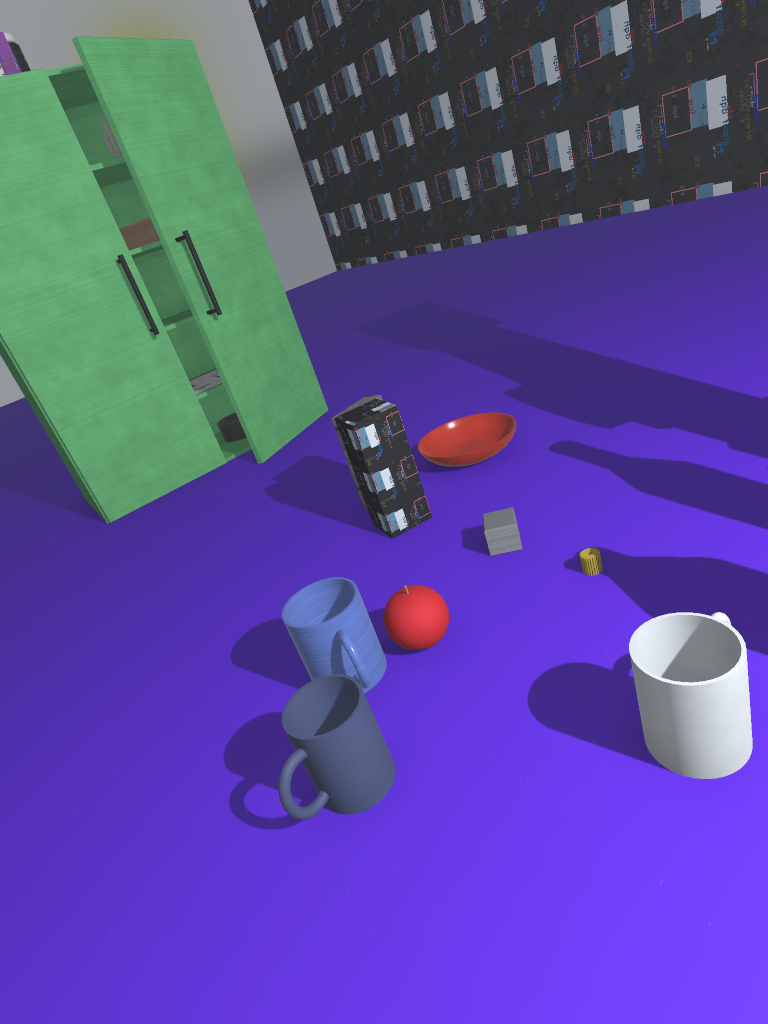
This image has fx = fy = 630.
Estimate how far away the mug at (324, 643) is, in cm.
65.4
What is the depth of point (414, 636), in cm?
67.1
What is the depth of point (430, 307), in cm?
253.2
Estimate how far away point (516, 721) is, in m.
0.576
